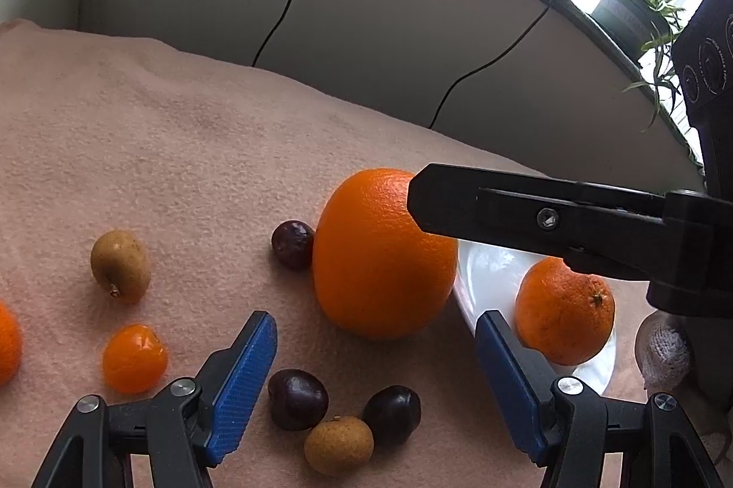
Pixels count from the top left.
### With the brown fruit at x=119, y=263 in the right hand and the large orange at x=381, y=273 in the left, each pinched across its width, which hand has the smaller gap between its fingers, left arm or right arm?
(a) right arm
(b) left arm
(a)

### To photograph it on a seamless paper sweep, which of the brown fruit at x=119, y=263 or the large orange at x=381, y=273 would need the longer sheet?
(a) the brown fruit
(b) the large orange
(b)

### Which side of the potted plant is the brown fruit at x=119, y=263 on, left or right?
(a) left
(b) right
(a)

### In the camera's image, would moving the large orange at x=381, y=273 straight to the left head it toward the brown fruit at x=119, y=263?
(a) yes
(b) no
(a)

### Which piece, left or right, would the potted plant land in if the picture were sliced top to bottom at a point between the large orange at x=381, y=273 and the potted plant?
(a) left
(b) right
(b)

